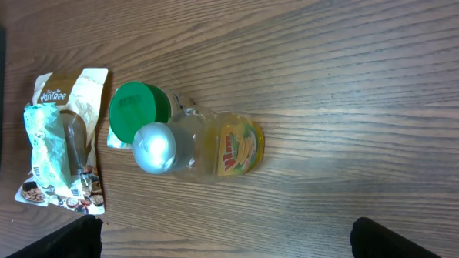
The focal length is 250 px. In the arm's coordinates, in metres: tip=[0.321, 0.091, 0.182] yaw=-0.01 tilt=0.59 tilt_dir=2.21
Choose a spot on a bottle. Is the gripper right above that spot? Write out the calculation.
Bottle: at (212, 146)
Where the gripper would land: (298, 175)
Error right in the picture ~ -0.044 m
Error up in the picture ~ 0.031 m
Picture right, in the arm's axes = (cos(yaw), sin(yaw)) = (cos(-0.01), sin(-0.01)) = (1.000, -0.010)
Picture up, in the arm's axes = (-sin(yaw), cos(yaw)) = (0.010, 1.000)
Move = error right * picture right + error up * picture up = -0.044 * (1.000, -0.010) + 0.031 * (0.010, 1.000) = (-0.044, 0.031) m
New position = tip + move = (0.321, 0.091) + (-0.044, 0.031) = (0.277, 0.122) m
Length of the move = sqrt((-0.044)**2 + 0.031**2) = 0.054 m
Lined up (within 0.02 m)? 0.054 >= 0.02, so no
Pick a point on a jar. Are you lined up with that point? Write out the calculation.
Jar: at (140, 112)
Where the gripper would land: (298, 175)
Error right in the picture ~ -0.146 m
Error up in the picture ~ 0.063 m
Picture right, in the arm's axes = (cos(yaw), sin(yaw)) = (cos(-0.01), sin(-0.01)) = (1.000, -0.010)
Picture up, in the arm's axes = (-sin(yaw), cos(yaw)) = (0.010, 1.000)
Move = error right * picture right + error up * picture up = -0.146 * (1.000, -0.010) + 0.063 * (0.010, 1.000) = (-0.145, 0.064) m
New position = tip + move = (0.321, 0.091) + (-0.145, 0.064) = (0.176, 0.155) m
Length of the move = sqrt((-0.145)**2 + 0.064**2) = 0.158 m
Lined up (within 0.02 m)? 0.158 >= 0.02, so no
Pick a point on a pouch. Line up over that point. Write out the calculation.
Pouch: at (74, 92)
Where the gripper would land: (298, 175)
Error right in the picture ~ -0.314 m
Error up in the picture ~ 0.105 m
Picture right, in the arm's axes = (cos(yaw), sin(yaw)) = (cos(-0.01), sin(-0.01)) = (1.000, -0.010)
Picture up, in the arm's axes = (-sin(yaw), cos(yaw)) = (0.010, 1.000)
Move = error right * picture right + error up * picture up = -0.314 * (1.000, -0.010) + 0.105 * (0.010, 1.000) = (-0.313, 0.108) m
New position = tip + move = (0.321, 0.091) + (-0.313, 0.108) = (0.008, 0.199) m
Length of the move = sqrt((-0.313)**2 + 0.108**2) = 0.331 m
Already lined up (within 0.02 m)? 0.331 >= 0.02, so no
